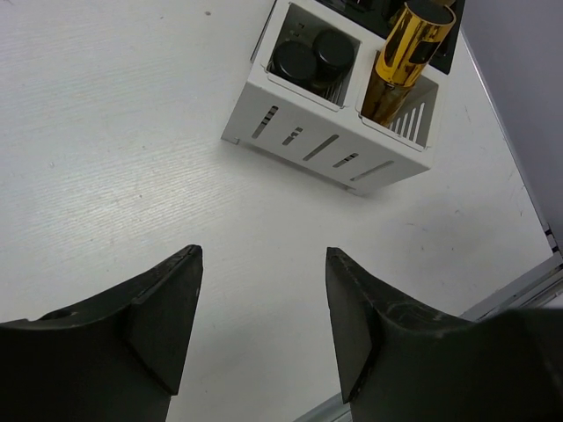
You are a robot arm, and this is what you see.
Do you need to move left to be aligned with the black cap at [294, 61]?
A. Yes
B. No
B.
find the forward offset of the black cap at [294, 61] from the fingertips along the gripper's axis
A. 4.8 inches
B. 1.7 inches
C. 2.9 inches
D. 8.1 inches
D.
